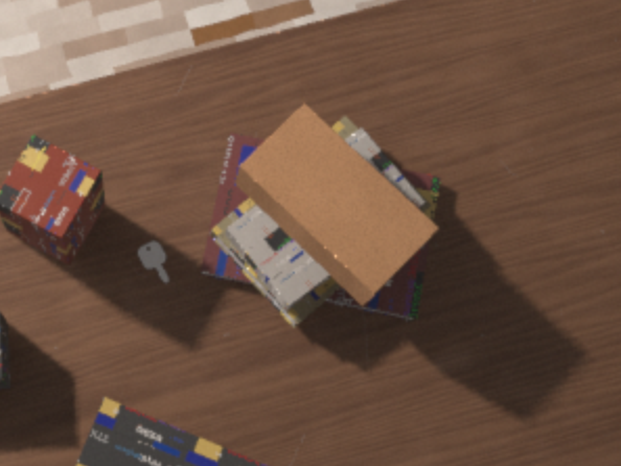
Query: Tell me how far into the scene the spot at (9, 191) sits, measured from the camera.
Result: About 102.5 cm.
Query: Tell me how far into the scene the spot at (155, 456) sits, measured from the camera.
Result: About 105.5 cm.
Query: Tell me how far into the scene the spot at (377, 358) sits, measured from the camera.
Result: About 115.5 cm.
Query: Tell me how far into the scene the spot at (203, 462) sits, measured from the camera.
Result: About 106.0 cm.
